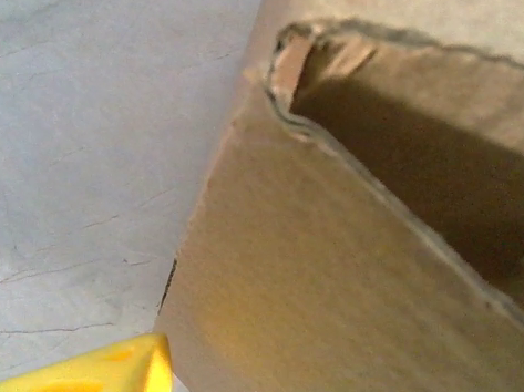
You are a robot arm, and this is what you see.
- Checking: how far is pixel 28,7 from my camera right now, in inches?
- The depth is 8.2 inches.
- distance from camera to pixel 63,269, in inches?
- It's 7.0 inches away.
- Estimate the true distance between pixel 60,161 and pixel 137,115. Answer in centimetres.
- Around 4.0 centimetres.
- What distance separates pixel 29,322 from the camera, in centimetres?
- It's about 16.8 centimetres away.
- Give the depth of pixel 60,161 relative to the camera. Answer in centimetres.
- 19.0 centimetres or so.
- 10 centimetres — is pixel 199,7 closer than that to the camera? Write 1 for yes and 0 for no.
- 0
